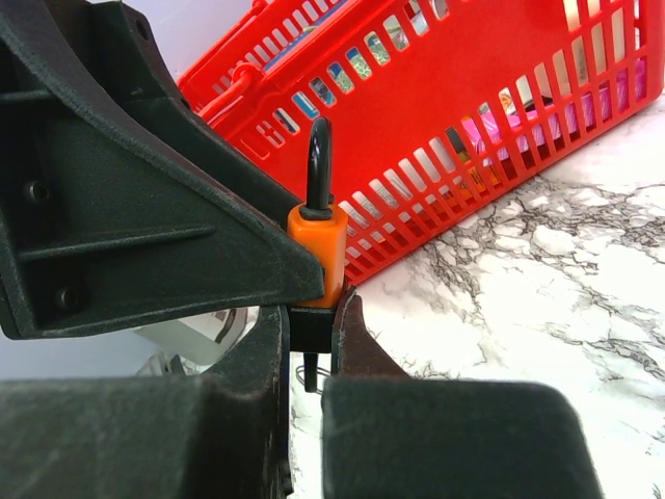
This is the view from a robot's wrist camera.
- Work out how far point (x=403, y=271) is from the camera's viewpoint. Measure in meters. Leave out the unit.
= 0.422
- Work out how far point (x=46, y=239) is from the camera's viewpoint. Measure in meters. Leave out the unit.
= 0.110
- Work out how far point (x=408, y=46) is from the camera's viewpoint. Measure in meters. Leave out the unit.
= 0.277
